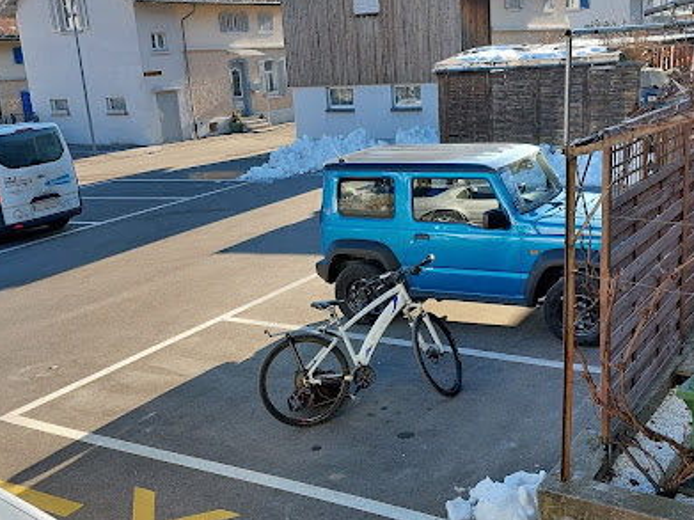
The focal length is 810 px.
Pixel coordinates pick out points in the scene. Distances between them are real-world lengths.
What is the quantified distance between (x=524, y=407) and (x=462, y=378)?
0.80m

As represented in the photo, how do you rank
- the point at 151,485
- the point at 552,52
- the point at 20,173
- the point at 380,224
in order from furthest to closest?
1. the point at 552,52
2. the point at 20,173
3. the point at 380,224
4. the point at 151,485

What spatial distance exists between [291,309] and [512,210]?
3.33 metres

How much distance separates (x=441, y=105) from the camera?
20474 mm

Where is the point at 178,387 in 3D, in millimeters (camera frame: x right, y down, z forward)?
(-1685, 1283, 8073)

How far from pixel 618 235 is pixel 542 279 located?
293 centimetres

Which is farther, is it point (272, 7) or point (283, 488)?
point (272, 7)

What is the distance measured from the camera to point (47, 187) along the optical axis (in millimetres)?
15964

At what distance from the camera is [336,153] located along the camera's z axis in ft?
78.9

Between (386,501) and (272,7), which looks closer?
(386,501)

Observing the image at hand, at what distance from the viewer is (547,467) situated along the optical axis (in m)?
5.89

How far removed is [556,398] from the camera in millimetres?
7064

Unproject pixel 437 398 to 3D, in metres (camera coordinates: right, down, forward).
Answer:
(0.83, 1.27, 7.29)

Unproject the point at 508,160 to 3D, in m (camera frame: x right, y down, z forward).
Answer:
(1.73, -1.06, 8.61)

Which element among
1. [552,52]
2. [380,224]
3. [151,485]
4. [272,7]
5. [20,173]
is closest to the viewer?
[151,485]

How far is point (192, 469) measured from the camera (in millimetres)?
6366

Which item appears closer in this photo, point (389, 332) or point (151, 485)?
point (151, 485)

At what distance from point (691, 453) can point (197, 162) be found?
23.9 metres

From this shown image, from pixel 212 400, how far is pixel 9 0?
3188 centimetres

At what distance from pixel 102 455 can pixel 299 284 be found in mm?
5060

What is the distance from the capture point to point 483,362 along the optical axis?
800cm

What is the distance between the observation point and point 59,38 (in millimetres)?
33713

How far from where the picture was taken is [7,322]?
1091cm
